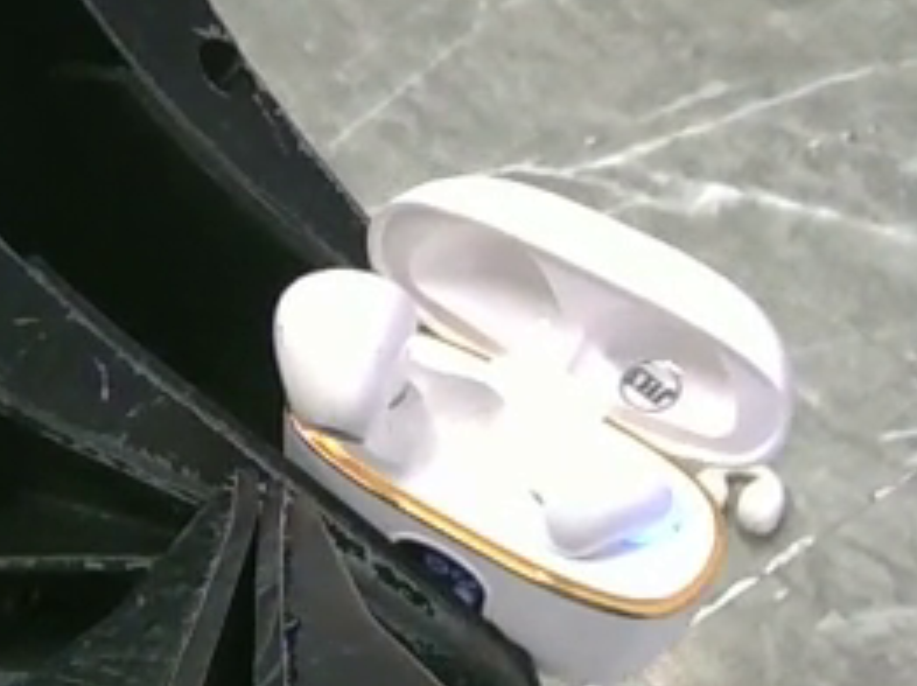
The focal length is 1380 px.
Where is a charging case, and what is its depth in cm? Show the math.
Pixel: (540, 299)
Endpoints: (449, 589), (629, 229)
Apparent size = √((629 − 449)² + (589 − 229)²) = 402 px
True size ≈ 4.6 cm
Depth = focal length × true size ÷ apparent size = 1380 × 4.6 ÷ 402 = 15.8 cm
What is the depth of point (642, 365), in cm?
15.8
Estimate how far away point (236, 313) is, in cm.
18.9
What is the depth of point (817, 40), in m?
0.486
